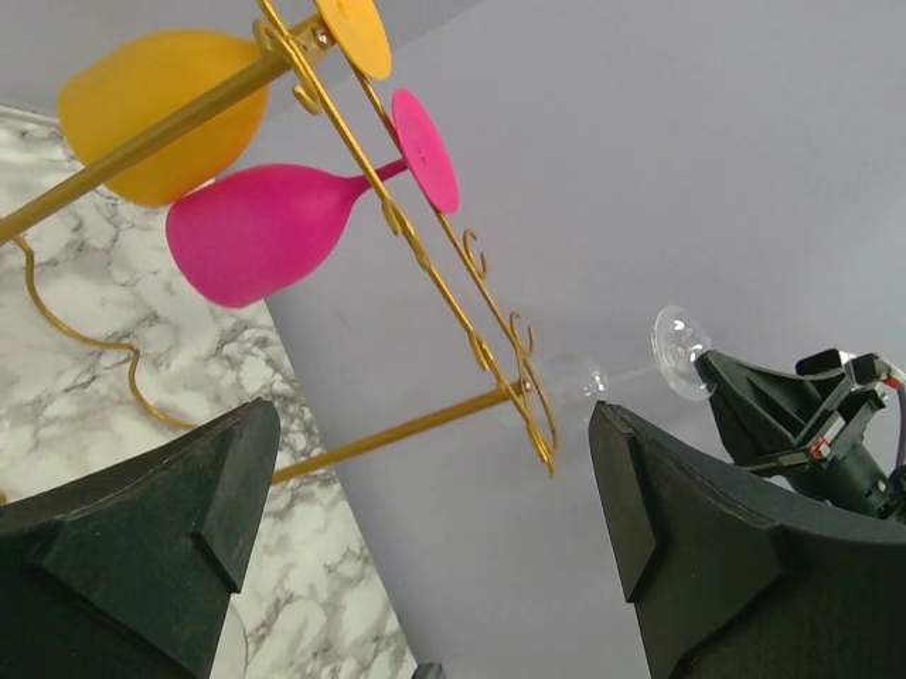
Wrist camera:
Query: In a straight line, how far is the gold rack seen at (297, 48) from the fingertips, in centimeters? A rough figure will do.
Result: 17 cm
